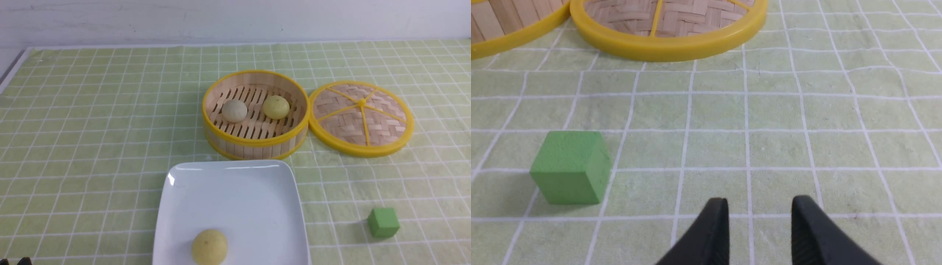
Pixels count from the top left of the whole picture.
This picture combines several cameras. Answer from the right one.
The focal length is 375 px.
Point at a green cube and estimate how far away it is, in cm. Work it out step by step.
Position in the image: (571, 166)
Edges: (531, 167), (611, 168)
Span in the image = sqrt((611 - 531)^2 + (168 - 167)^2) = 80 px
True span ≈ 5.0 cm
Distance = focal length * true span / span in the image = 375 * 5.0 / 80 = 23.4 cm
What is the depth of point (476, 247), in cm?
22.5
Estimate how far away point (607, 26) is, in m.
0.378
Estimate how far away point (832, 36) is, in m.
0.401
